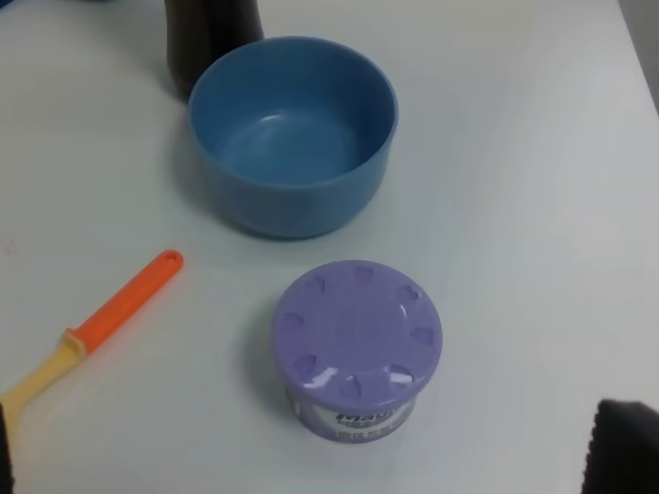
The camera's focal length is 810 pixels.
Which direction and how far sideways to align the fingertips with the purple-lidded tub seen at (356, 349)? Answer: Probably 3.5 centimeters to the right.
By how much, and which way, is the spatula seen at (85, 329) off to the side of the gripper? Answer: Approximately 9.5 centimeters to the left.
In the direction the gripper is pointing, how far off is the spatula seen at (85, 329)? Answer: I'd say 26.8 centimeters.
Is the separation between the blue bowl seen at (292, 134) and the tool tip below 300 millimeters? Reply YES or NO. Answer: NO
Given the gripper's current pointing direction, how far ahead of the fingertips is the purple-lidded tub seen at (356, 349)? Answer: Still 20.9 centimeters.
